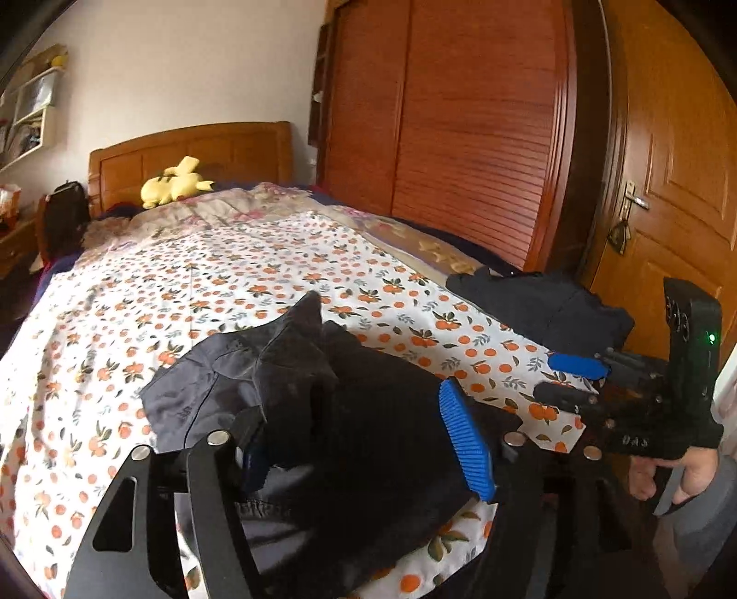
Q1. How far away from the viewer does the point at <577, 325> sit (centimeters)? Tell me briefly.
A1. The distance from the camera to the point at <577, 325> is 36.1 centimeters.

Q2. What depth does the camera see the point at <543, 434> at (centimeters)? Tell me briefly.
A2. In camera coordinates, the point at <543, 434> has a depth of 27.7 centimeters.

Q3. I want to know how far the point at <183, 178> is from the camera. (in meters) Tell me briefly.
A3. From the lens, the point at <183, 178> is about 1.290 meters away.

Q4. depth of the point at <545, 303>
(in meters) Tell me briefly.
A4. The depth of the point at <545, 303> is 0.425 meters.

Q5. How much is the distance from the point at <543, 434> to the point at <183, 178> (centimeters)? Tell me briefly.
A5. The real-world distance between the point at <543, 434> and the point at <183, 178> is approximately 190.7 centimeters.

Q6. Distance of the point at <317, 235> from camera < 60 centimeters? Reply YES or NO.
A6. NO

